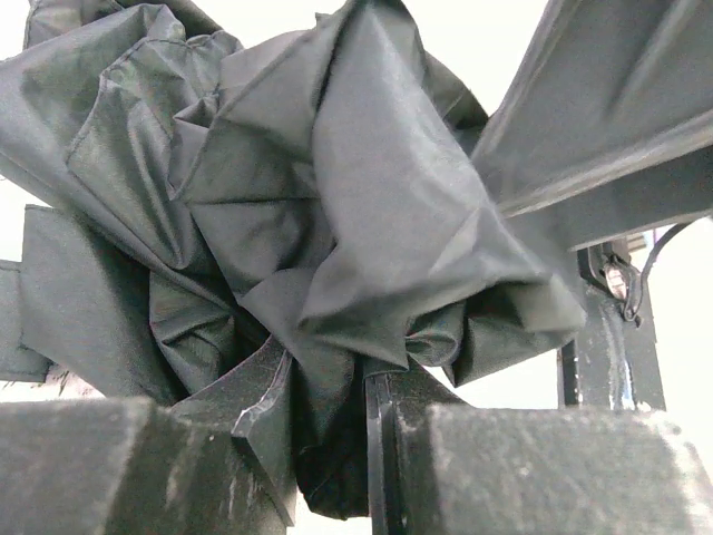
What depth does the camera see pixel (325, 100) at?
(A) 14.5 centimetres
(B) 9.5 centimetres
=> B
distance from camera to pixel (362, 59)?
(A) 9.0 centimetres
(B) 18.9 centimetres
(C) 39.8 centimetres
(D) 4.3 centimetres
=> A
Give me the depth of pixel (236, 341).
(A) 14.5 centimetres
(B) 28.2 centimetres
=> A
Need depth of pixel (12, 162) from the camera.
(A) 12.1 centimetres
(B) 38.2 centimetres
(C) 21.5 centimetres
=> A
